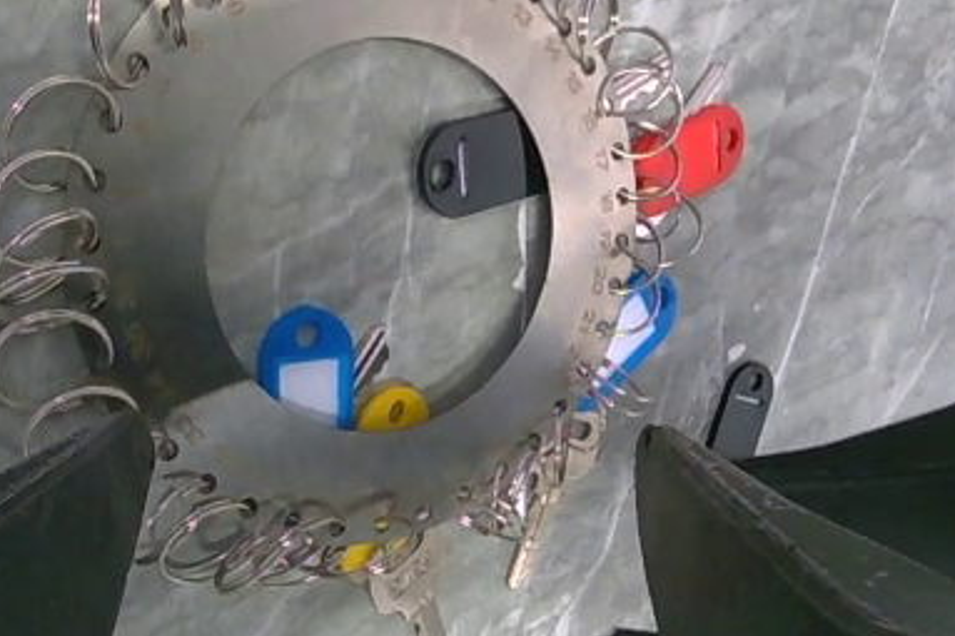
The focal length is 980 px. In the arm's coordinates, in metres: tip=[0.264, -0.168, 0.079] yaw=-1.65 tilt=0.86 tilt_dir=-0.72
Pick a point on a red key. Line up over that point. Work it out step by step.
Red key: pixel (709, 143)
Spot straight below the gripper: (213, 346)
Offset right in the image ≈ 0.142 m
Offset up in the image ≈ 0.039 m
Image right, in the arm's axes = (cos(yaw), sin(yaw)) = (cos(-1.65), sin(-1.65)) = (-0.079, -0.997)
Image up, in the arm's axes = (-sin(yaw), cos(yaw)) = (0.997, -0.079)
Move = offset right · image right + offset up · image up = 0.142 · (-0.079, -0.997) + 0.039 · (0.997, -0.079) = (0.028, -0.145) m
Target = tip + move = (0.264, -0.168) + (0.028, -0.145) = (0.292, -0.313) m
Length of the move = √(0.028² + (-0.145)²) = 0.148 m
Lined up before the move (within 0.02 m)? 0.148 ≥ 0.02, so no
